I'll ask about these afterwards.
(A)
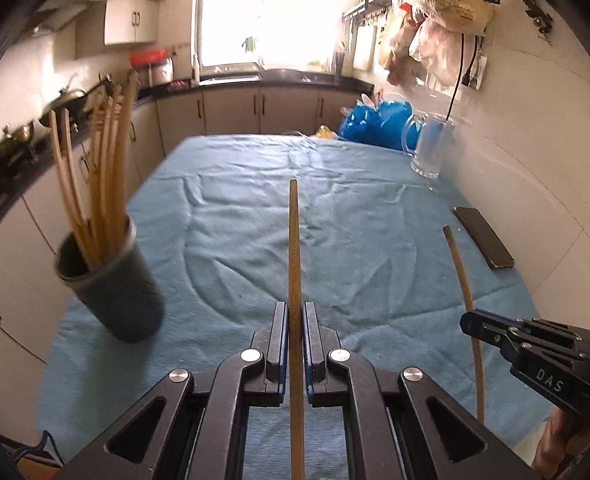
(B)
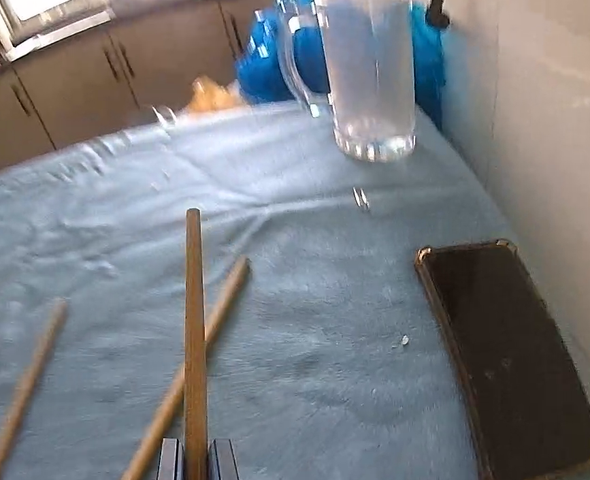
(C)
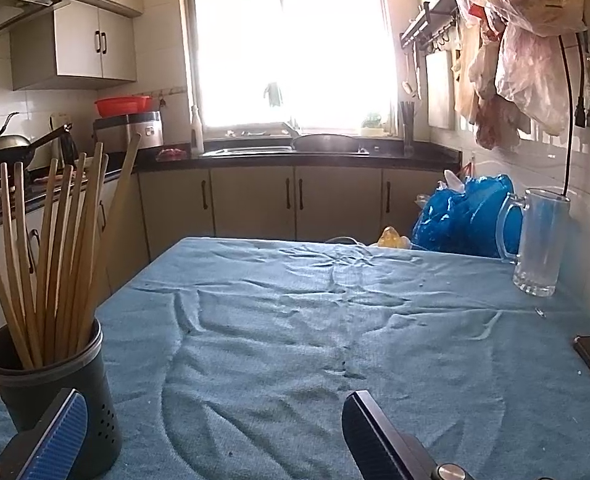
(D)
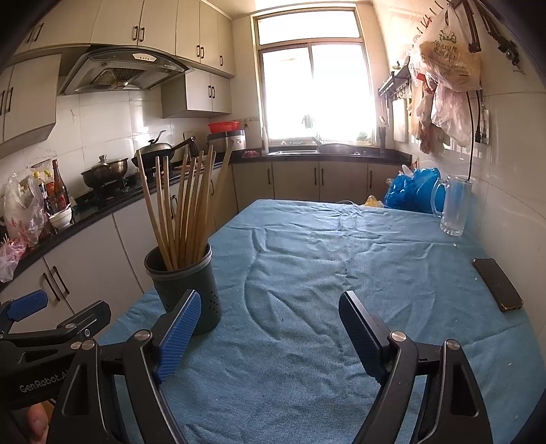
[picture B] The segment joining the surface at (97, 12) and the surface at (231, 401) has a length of 180.9 centimeters.
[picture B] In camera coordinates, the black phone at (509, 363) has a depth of 20.9 centimeters.
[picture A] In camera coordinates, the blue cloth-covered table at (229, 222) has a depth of 31.2 centimeters.
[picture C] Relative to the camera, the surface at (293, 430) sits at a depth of 26.3 centimeters.
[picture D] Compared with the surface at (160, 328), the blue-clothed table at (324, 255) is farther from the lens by 30.6 centimeters.
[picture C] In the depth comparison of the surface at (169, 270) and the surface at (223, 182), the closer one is the surface at (169, 270).
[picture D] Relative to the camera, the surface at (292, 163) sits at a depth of 152.9 centimeters.
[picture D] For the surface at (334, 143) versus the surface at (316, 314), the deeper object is the surface at (334, 143).
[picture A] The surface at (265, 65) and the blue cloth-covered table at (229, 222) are 180.3 centimeters apart.
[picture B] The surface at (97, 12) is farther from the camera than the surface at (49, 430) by 126.1 centimeters.
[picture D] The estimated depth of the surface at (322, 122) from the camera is 183.6 centimeters.
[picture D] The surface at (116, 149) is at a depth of 111.6 centimeters.
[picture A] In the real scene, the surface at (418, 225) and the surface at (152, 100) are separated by 165.7 centimeters, point to point.
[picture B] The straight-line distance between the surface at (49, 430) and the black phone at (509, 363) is 27.3 centimeters.
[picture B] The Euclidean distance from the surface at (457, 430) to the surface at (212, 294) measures 17.3 centimeters.
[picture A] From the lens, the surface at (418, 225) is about 34.7 centimeters away.
